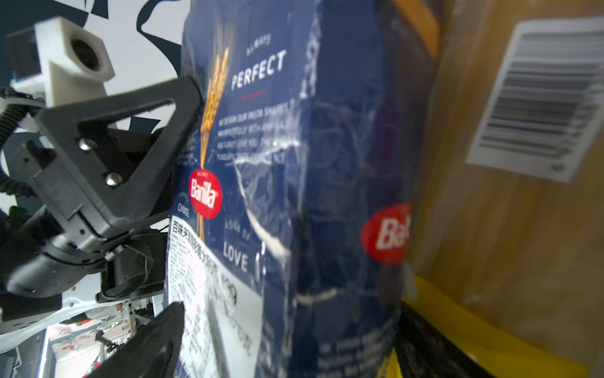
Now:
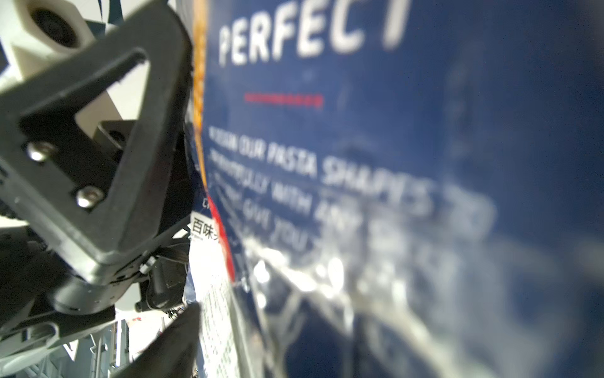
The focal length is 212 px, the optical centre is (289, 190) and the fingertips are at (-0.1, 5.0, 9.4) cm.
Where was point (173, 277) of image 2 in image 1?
[133, 269]
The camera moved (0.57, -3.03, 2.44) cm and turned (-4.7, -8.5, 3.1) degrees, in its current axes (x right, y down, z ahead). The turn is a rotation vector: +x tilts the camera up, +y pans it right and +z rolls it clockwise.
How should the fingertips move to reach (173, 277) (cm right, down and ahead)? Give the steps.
Match in image 1: (133, 269)
Lens distortion: small
Without the rotation = (133, 269) rotated by (4.7, 8.5, -3.1) degrees = (184, 250)
Shift in y = 250 - 277 = -27 px
Pixels from centre = 250 - 190 = 60 px
Depth = (focal length * move down - pixels from centre * move ahead) / shift = (212 * (-3.03) - 60 * 2.44) / (-27) = (-642.36 - 146.4) / (-27) = -788.76 / (-27) = 29.2 cm
Right of the camera ≈ -15.9 cm
Down from the camera ≈ 11.3 cm
From the fingertips = (right, down, depth) - fingertips = (-15.9, 11.3, 29.2) - (-0.1, 5.0, 9.4) = (-15.8, 6.3, 19.8) cm
Between the fingers? no
